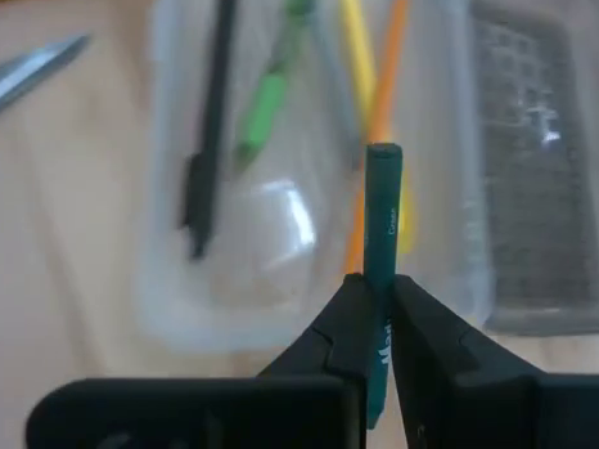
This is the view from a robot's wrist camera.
Would sliding the teal pen near x=382, y=170 leftward in the image start closing the horizontal gap to the black pen near x=202, y=167? yes
If x increases rightward in the image, is the image x of the black pen near x=202, y=167 minus the image x of the teal pen near x=382, y=170 positive or negative? negative
Pulled directly away from the camera, would the black pen near x=202, y=167 lead the way ahead of the teal pen near x=382, y=170? yes
